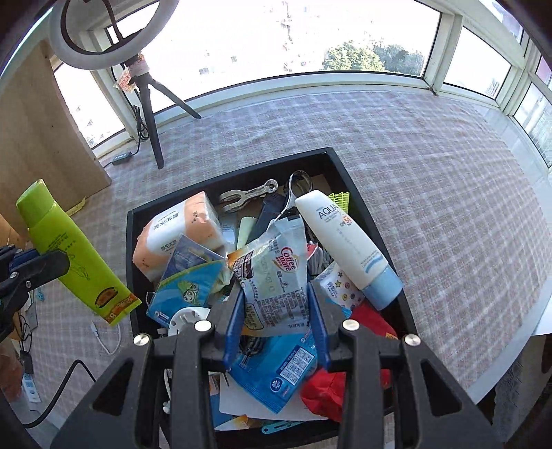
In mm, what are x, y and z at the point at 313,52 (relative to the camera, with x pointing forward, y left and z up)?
(378, -89, 432)

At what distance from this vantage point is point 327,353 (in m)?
0.068

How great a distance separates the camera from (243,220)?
0.867 feet

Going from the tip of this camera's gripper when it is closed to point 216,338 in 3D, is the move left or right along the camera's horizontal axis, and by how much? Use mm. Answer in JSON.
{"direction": "left", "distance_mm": 24}

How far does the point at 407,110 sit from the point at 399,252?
1.265 ft

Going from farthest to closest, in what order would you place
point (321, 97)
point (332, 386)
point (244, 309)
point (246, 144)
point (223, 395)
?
point (321, 97), point (246, 144), point (223, 395), point (332, 386), point (244, 309)

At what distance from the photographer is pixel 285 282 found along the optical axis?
0.103 meters

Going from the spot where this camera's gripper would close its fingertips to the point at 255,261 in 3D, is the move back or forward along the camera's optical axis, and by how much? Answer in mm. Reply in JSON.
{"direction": "back", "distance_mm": 24}

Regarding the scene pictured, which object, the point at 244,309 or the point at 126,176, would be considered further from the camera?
the point at 126,176

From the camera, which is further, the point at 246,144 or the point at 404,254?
the point at 246,144

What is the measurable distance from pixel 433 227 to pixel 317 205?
0.710 feet

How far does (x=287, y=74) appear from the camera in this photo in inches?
16.74

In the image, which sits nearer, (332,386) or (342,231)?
(332,386)

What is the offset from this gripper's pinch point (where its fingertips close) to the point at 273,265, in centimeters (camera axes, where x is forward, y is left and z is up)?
(-2.6, 0.3, 1.9)

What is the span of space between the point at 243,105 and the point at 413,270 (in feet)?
1.503

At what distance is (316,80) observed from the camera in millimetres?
425

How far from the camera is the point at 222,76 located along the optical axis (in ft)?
1.298

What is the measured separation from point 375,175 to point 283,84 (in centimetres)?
31.3

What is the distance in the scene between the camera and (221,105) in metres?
0.421

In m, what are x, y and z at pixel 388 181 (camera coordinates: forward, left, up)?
(0.309, -0.183, 0.079)

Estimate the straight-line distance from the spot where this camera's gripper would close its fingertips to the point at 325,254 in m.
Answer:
0.132

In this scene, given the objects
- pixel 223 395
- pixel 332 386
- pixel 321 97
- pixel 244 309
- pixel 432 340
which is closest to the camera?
pixel 244 309

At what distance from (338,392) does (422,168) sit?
1.250ft

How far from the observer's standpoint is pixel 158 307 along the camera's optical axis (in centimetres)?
20.0

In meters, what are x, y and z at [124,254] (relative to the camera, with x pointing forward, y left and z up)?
(0.290, 0.256, -0.040)

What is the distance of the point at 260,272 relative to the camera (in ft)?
0.340

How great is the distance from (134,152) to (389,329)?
1.871ft
